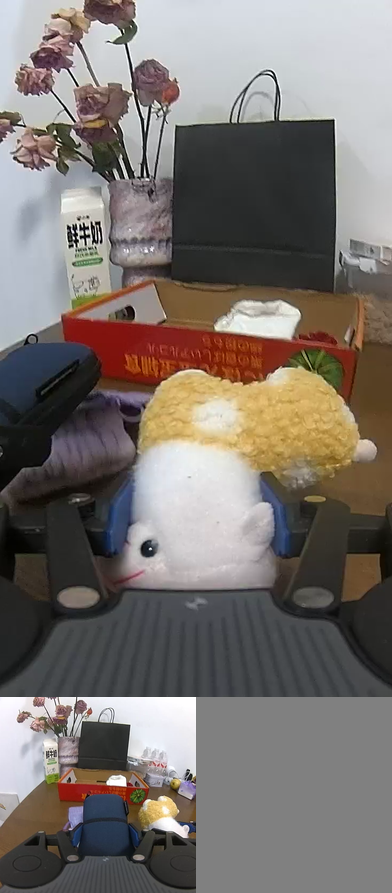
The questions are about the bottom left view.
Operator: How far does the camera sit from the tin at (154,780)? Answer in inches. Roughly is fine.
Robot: ~23 inches
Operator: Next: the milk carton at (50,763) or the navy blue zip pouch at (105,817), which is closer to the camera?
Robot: the navy blue zip pouch
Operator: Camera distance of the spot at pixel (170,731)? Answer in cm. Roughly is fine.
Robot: ~57 centimetres
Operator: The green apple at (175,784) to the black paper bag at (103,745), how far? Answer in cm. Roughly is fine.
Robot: ~47 centimetres
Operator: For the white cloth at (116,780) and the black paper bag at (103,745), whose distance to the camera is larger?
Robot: the black paper bag
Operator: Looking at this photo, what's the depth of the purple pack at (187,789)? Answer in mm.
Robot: ~479 millimetres
